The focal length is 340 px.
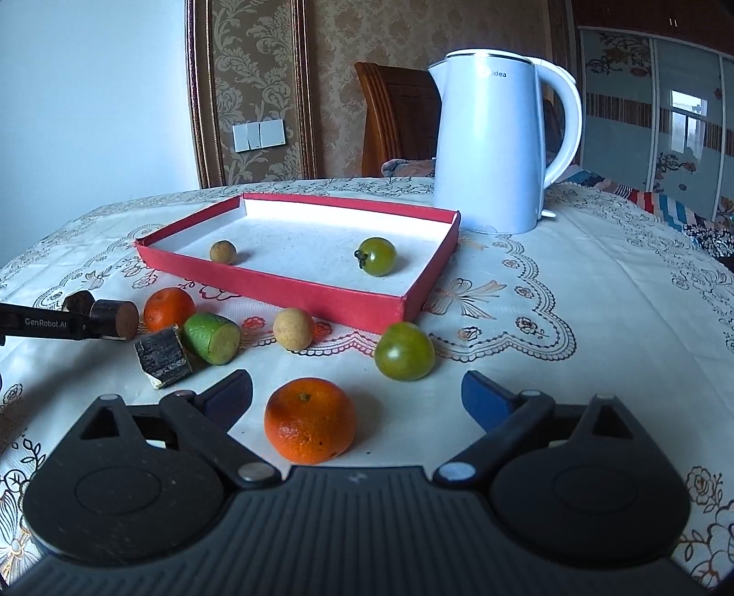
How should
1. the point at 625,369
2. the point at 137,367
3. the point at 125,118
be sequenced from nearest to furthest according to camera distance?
the point at 625,369 < the point at 137,367 < the point at 125,118

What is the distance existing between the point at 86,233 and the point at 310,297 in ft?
2.012

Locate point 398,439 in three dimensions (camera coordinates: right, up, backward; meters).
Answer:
(0.021, -0.074, -0.158)

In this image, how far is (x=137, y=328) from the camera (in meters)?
0.244

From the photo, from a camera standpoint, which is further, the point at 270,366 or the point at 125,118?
the point at 125,118

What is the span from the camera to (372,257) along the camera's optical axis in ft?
0.942

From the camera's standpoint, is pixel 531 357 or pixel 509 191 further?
pixel 509 191

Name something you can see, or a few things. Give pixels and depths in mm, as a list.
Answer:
- white kettle (496,147): 361 mm
- green tomato (405,351): 183 mm
- orange tangerine (310,420): 139 mm
- pale round longan (294,329): 216 mm
- patterned tablecloth (597,257): 326 mm
- red tray (321,298): 238 mm

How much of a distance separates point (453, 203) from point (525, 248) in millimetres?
115

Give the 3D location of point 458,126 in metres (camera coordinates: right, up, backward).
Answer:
(0.126, 0.203, -0.377)

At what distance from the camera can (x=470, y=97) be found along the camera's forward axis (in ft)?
1.143

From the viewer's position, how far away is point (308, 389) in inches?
5.92

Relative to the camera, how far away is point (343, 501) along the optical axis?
0.160ft

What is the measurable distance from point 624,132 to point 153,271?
372.3cm

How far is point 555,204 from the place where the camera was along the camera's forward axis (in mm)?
508

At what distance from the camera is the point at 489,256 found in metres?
0.333

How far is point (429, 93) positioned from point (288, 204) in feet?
3.930

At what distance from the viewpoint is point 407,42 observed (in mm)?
1217
